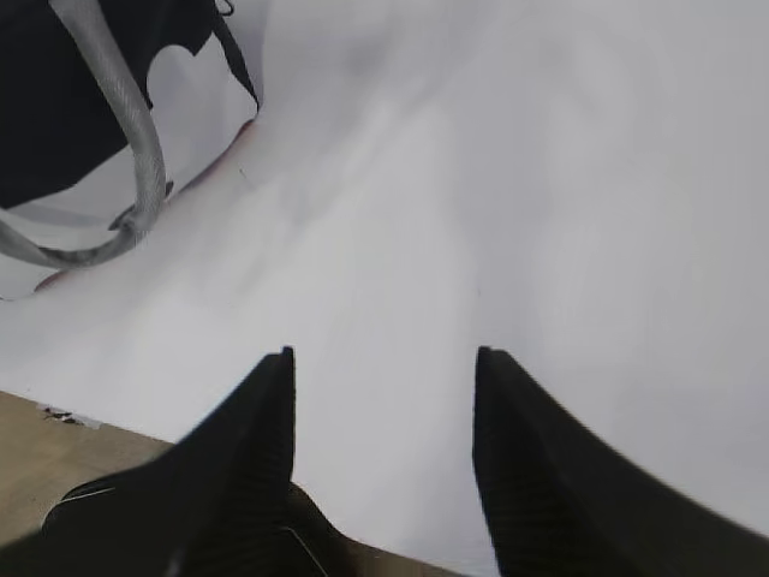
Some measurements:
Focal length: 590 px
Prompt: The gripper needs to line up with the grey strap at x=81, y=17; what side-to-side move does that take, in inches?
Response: 4.9 in to the left

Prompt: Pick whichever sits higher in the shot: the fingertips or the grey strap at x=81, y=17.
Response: the grey strap at x=81, y=17

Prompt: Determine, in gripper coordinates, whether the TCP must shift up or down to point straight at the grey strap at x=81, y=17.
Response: up

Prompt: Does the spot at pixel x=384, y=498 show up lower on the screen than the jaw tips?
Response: yes

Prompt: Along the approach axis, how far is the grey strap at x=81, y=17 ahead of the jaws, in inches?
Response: 7.0 in

